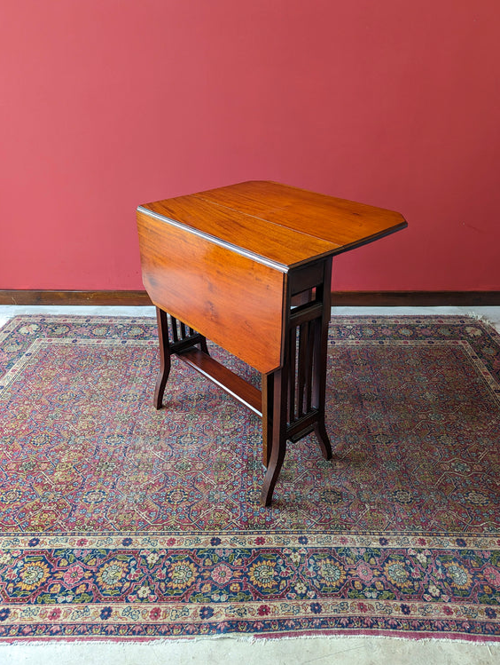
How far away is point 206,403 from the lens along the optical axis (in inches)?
90.7

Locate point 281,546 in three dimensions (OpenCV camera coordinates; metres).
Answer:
(0.10, 0.66, 1.64)

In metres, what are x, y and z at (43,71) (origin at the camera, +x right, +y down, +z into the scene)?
(-1.04, -1.31, 2.65)

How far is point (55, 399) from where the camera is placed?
2331 mm

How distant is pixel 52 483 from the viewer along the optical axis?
1897 mm

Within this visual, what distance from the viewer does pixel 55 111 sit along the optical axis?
8.96 feet

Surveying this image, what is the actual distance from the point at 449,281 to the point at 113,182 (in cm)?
198

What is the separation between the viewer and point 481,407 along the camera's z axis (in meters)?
2.25

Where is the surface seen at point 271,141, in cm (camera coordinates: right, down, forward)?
(11, -100, 276)

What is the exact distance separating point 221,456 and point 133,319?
1.26 meters

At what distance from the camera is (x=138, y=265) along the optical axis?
3038 millimetres

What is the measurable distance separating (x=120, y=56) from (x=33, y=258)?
1211mm

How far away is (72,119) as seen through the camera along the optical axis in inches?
108

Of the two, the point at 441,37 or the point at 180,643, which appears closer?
the point at 180,643

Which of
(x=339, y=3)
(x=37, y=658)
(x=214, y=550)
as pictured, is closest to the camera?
(x=37, y=658)

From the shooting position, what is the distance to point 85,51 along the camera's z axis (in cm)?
260

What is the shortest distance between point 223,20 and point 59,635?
2586 mm

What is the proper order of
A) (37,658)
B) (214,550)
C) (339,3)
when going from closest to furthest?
(37,658), (214,550), (339,3)

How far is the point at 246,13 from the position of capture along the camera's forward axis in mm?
2509

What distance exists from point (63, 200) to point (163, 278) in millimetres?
1382

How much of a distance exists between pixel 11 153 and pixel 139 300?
1038mm

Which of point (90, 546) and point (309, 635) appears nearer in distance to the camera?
point (309, 635)
